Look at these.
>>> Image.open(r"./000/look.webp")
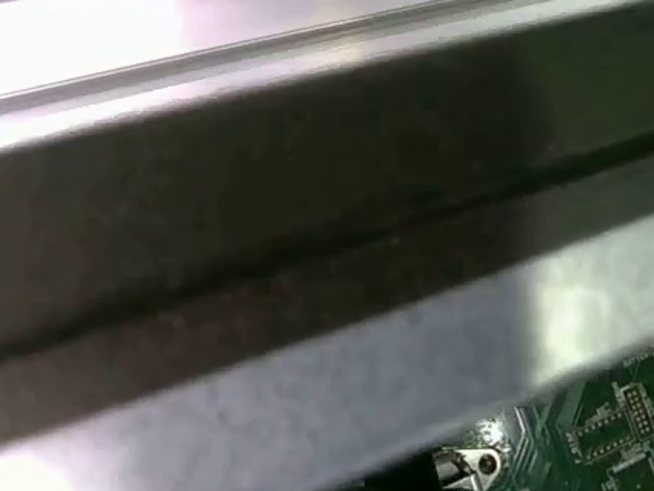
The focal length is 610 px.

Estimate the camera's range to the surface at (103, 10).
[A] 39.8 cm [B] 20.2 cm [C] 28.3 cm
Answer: B
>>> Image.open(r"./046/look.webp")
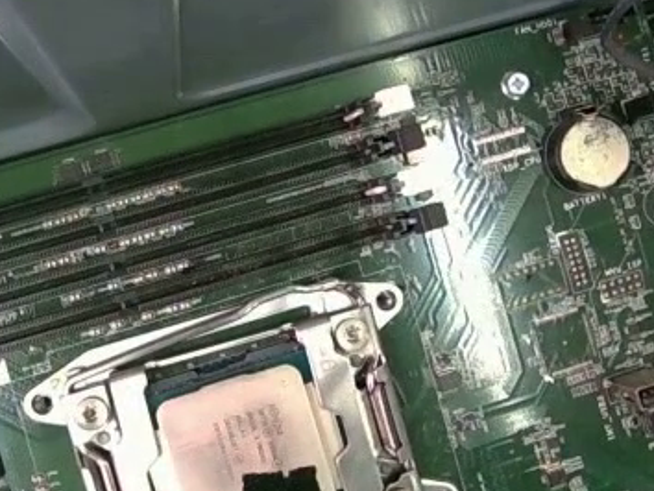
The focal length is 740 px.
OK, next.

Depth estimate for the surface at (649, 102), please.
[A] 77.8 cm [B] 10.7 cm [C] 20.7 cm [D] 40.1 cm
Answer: C
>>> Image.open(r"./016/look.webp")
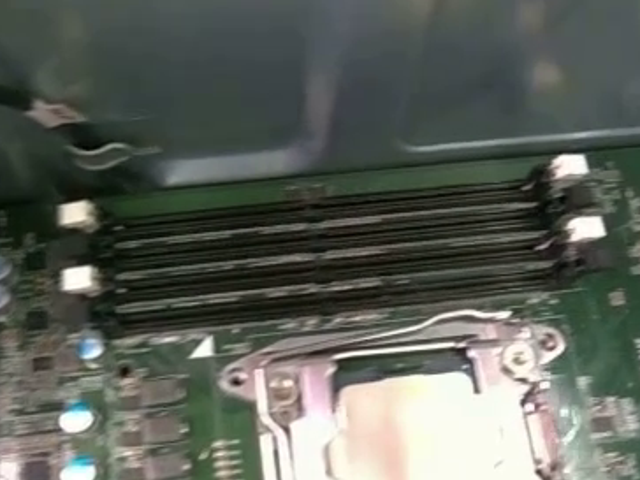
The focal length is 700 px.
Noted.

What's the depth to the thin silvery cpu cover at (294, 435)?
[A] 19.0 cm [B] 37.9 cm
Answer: A
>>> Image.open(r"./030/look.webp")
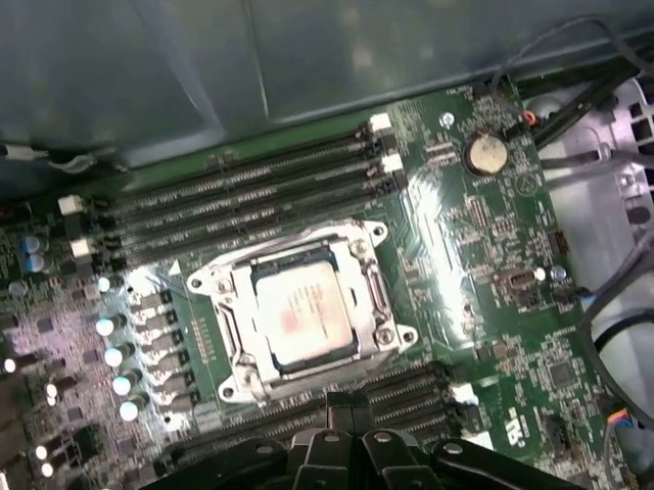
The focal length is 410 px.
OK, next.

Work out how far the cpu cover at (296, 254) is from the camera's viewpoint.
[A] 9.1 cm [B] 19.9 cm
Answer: B
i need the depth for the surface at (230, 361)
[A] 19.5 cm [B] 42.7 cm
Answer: A
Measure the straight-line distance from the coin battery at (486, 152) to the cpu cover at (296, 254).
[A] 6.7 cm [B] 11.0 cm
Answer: B
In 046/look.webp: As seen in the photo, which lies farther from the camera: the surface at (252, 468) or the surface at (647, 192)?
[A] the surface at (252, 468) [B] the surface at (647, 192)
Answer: B
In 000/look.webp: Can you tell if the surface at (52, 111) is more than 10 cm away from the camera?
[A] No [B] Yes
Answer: B
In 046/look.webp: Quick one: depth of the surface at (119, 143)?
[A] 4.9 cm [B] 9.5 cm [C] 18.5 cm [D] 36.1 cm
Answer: C
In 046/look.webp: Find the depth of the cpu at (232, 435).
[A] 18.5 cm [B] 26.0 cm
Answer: A
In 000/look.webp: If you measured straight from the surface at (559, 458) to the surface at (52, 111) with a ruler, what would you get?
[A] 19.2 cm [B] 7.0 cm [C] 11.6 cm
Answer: A
